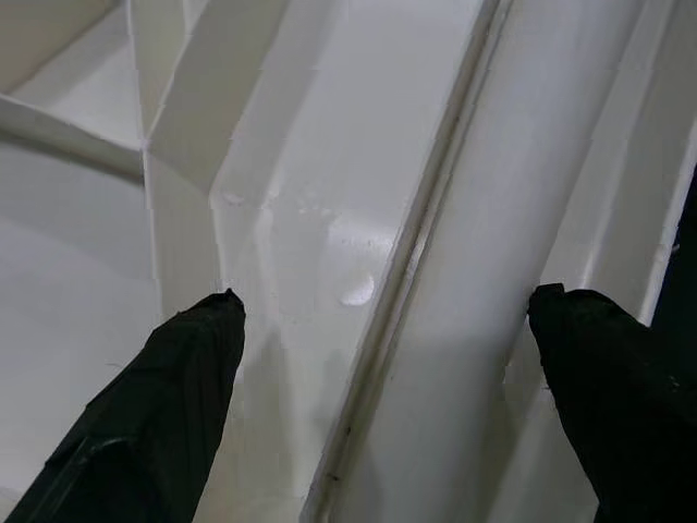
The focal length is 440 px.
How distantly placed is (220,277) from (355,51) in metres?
0.108

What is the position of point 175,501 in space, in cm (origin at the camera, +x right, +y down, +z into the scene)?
(-2.7, 3.7, 6.7)

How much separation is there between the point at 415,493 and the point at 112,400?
64mm

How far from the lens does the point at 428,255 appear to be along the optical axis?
10.6cm

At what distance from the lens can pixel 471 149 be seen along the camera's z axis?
0.356 ft

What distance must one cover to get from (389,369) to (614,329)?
48mm

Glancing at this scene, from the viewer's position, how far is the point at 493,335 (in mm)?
99

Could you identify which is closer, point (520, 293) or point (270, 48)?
point (520, 293)

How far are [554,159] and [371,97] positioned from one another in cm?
9.3

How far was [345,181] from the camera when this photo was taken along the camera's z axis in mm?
170

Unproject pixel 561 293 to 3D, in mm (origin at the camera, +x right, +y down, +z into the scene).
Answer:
(43, 7, 91)

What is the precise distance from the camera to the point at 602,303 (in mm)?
85

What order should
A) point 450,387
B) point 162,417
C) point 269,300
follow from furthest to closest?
point 269,300 → point 450,387 → point 162,417

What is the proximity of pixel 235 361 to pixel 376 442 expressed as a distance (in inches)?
1.42

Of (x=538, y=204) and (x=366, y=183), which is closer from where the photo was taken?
(x=538, y=204)

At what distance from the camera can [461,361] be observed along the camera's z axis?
0.096 m

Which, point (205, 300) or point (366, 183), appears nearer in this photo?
point (205, 300)

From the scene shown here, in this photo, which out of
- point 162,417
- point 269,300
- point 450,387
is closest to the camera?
point 162,417

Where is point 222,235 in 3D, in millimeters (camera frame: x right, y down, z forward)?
(-48, -8, 165)

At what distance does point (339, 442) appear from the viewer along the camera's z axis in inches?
4.16

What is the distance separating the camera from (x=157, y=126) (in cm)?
14.0

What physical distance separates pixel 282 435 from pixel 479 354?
88 millimetres

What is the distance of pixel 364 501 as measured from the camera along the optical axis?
0.096 meters
